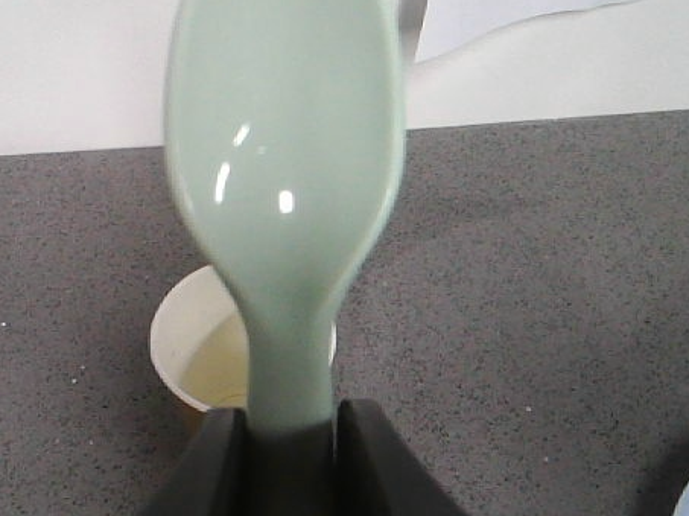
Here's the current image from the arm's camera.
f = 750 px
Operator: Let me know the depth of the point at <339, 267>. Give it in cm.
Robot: 11.9 centimetres.
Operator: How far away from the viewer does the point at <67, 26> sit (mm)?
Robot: 493 millimetres.
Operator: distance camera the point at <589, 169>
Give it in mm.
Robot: 614 millimetres.
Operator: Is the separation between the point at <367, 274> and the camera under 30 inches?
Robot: Yes.
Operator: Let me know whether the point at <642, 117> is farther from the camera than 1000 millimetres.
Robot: No.
